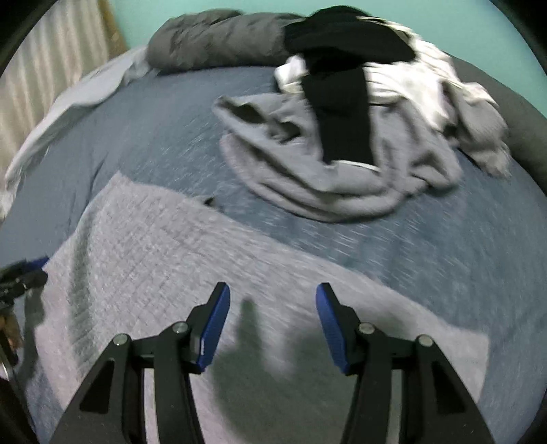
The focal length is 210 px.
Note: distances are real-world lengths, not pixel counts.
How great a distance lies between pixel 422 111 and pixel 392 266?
21.9 cm

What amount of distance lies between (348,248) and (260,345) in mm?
108

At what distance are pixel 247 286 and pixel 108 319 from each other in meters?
0.15

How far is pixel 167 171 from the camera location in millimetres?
243

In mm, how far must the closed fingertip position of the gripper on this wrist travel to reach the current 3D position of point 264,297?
14

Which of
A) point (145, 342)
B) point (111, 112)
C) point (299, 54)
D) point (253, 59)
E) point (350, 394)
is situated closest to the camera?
point (145, 342)

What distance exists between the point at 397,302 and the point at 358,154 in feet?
0.47

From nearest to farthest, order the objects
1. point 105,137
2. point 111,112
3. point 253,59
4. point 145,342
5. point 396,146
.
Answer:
point 145,342 < point 396,146 < point 105,137 < point 253,59 < point 111,112

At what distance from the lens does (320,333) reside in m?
0.13

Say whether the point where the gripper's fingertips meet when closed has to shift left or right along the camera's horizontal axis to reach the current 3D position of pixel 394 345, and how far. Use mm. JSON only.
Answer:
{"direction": "right", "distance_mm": 48}

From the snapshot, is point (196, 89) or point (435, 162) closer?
point (435, 162)

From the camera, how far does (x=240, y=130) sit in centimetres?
20.2

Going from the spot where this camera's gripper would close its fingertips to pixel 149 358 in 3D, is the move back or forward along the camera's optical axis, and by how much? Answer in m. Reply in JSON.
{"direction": "back", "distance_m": 0.069}

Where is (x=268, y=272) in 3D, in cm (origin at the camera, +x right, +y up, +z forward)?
(-0.3, -2.8, 14.8)

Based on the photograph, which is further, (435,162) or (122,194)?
(122,194)

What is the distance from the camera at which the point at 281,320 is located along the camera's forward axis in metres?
0.13

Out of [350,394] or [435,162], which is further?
[435,162]

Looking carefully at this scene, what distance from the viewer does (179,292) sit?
145 millimetres

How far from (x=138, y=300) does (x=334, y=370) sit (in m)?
0.16

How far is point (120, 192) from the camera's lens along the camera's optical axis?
0.681 ft

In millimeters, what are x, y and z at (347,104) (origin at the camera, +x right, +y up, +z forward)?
(90, 154, 205)

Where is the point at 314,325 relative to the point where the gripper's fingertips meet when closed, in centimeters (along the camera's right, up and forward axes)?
(2.7, -2.6, 0.0)

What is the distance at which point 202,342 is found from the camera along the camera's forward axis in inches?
2.70

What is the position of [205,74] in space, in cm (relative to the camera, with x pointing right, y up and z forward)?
(-20.5, 48.3, 47.9)

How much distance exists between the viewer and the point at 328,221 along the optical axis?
188 millimetres

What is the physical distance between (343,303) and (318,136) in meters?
0.19

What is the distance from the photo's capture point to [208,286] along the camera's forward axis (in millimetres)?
148
